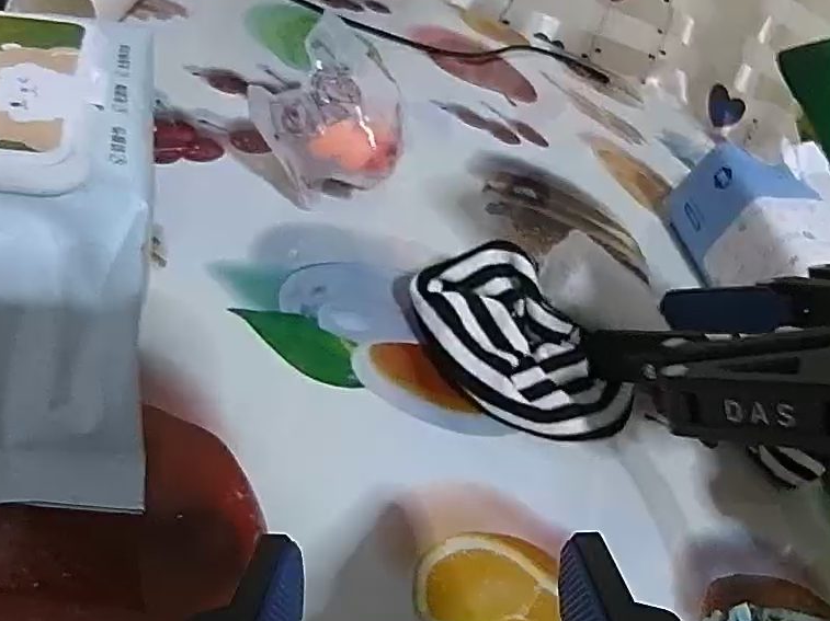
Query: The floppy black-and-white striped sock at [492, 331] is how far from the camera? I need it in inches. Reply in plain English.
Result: From where the picture was taken, the floppy black-and-white striped sock at [492, 331] is about 9 inches away.
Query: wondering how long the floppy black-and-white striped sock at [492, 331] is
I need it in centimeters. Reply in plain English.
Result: The object referred to as the floppy black-and-white striped sock at [492, 331] is roughly 8 centimeters long.
